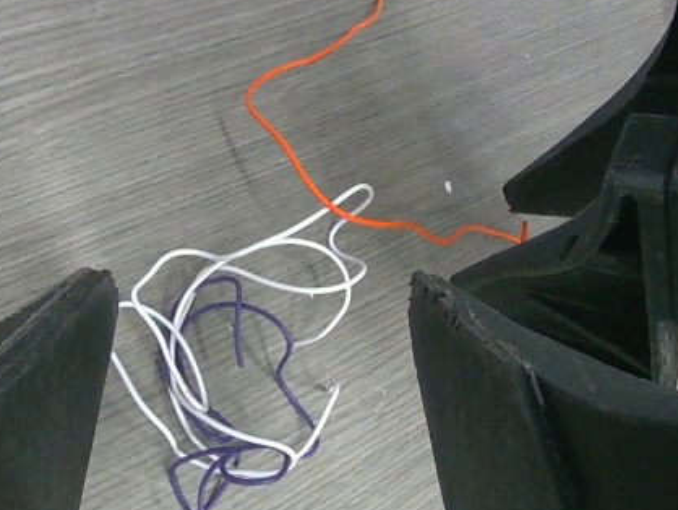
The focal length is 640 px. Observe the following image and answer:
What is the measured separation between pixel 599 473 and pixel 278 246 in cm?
18.1

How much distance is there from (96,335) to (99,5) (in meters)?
0.142

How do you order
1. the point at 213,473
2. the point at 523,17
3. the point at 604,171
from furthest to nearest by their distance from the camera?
the point at 523,17 → the point at 604,171 → the point at 213,473

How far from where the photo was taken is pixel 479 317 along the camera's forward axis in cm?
11.6

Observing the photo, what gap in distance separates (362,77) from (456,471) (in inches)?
7.26

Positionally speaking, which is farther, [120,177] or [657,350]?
[120,177]

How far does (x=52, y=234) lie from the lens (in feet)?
0.677

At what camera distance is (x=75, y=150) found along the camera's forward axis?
0.211m

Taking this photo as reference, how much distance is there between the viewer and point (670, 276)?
0.153 meters

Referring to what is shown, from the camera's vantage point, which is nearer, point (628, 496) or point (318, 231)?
point (628, 496)

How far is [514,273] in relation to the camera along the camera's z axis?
0.205 m

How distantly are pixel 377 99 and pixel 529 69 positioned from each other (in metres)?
0.087

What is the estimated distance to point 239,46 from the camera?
0.241 metres

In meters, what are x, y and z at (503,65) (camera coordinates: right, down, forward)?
(0.076, -0.088, 0.299)

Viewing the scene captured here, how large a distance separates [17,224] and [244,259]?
8.0cm

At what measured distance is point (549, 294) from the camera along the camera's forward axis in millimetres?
204

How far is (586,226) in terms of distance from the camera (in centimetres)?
16.9

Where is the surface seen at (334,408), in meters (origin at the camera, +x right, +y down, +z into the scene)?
(-0.002, 0.058, 0.249)

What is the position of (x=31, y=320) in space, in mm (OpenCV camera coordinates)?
(-53, 11, 105)

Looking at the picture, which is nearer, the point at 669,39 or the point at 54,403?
the point at 54,403

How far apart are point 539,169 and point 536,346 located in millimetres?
157

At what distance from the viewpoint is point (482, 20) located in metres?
0.295

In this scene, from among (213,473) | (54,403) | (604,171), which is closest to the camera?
(54,403)
